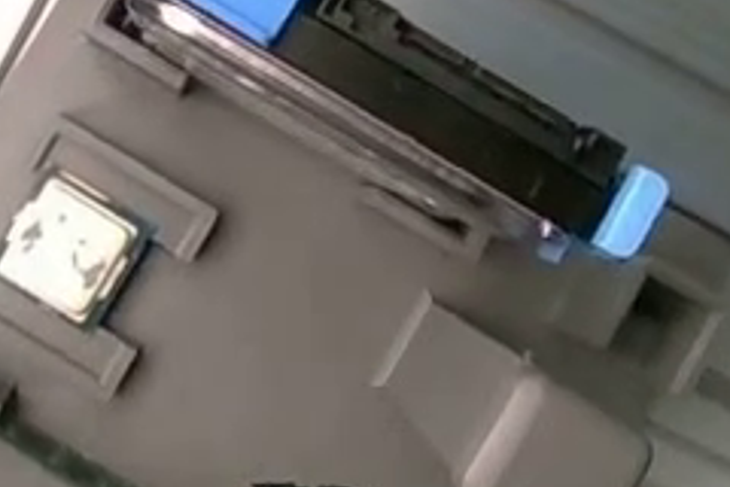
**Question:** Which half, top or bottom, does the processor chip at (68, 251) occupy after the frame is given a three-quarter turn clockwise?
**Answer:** bottom

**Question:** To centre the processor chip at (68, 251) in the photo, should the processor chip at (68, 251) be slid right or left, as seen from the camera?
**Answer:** right

